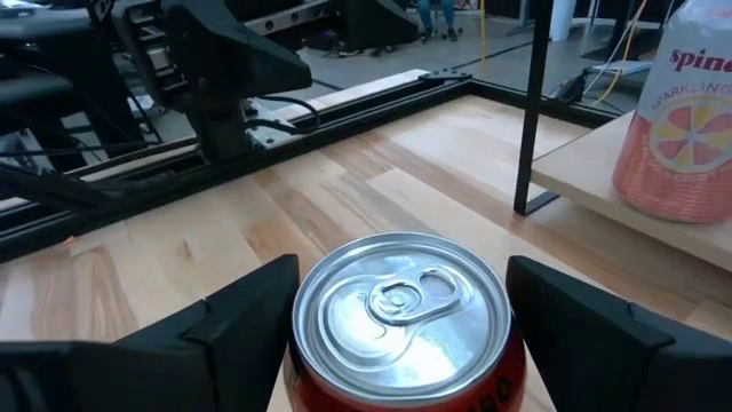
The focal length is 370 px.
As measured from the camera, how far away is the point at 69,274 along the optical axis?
30.6cm

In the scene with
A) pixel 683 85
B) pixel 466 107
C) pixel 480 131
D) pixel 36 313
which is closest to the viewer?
pixel 683 85

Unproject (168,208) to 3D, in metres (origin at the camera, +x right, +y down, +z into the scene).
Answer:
(-0.202, 0.001, 0.371)

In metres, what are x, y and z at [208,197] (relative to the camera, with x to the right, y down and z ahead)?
(-0.166, -0.011, 0.382)

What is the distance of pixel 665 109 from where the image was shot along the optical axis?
0.645ft

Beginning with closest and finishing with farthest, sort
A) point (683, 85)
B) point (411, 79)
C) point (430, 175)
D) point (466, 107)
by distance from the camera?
1. point (683, 85)
2. point (430, 175)
3. point (466, 107)
4. point (411, 79)

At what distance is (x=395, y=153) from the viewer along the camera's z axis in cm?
42.1

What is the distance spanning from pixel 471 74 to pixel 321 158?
29.3 cm

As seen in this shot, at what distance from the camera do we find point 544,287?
87 millimetres

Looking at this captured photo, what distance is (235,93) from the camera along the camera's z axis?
19.8 cm

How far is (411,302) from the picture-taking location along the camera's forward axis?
8.9 centimetres

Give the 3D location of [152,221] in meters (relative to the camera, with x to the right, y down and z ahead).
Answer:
(-0.209, 0.013, 0.355)

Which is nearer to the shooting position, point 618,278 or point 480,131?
point 618,278

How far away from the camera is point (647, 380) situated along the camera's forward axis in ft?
0.19

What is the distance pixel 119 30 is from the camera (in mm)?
190

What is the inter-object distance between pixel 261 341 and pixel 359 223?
246 mm

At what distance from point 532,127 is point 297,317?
243mm

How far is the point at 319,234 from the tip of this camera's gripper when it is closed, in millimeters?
216

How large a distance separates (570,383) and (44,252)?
42.3 centimetres

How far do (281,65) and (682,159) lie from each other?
216 millimetres

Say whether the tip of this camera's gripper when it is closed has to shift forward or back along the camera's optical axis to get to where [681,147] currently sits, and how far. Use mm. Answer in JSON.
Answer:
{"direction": "forward", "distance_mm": 86}

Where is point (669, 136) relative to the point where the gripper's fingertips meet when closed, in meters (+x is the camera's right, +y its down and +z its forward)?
(0.150, -0.057, 0.088)

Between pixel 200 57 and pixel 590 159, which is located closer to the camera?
pixel 200 57

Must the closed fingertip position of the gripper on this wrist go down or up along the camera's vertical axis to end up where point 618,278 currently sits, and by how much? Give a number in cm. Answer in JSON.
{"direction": "down", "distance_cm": 2.9}

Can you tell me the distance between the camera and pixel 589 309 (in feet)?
0.24

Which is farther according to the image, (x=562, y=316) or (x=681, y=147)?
(x=681, y=147)

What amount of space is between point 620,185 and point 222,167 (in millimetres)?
360
